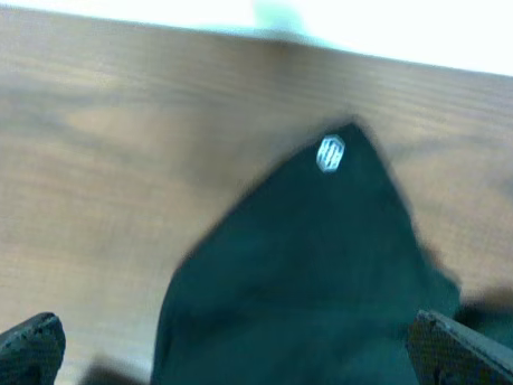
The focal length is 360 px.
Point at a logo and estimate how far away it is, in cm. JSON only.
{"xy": [330, 152], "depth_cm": 27.4}
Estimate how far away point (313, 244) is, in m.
0.268
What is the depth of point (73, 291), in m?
0.268
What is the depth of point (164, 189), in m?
0.283
